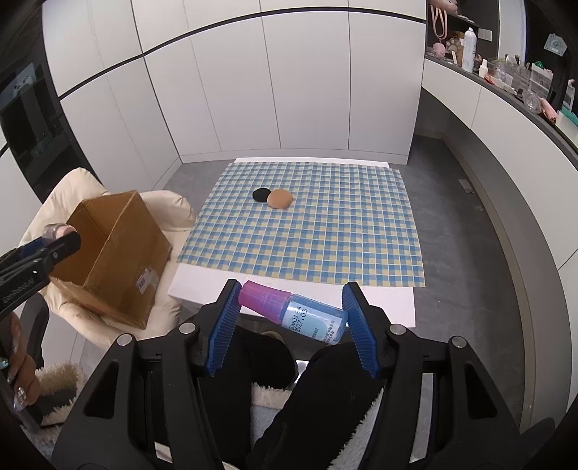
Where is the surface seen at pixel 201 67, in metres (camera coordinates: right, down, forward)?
(-0.558, -1.017, 1.053)

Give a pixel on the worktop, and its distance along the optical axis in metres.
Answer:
(202, 286), 0.456 metres

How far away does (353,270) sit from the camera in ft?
1.470

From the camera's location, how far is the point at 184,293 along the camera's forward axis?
1.470 ft

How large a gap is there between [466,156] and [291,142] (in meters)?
1.399

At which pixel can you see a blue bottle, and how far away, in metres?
[313,321], 0.094 metres

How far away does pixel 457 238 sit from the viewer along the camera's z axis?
0.958m

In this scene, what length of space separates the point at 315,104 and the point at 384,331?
138.2cm

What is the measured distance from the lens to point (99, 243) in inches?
21.45

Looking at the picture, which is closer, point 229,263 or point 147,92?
point 229,263

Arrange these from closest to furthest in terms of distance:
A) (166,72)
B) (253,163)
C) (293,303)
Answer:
(293,303) < (253,163) < (166,72)

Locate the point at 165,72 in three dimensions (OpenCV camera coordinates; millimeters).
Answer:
(-850, -1068, 1066)

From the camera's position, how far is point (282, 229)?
53.9 cm

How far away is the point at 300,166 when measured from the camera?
704 millimetres

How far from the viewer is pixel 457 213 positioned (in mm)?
1064

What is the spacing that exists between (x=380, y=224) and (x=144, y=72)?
173.0cm

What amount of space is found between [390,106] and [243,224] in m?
1.158

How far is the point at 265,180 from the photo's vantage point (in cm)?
67.2

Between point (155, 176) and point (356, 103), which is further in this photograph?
point (155, 176)
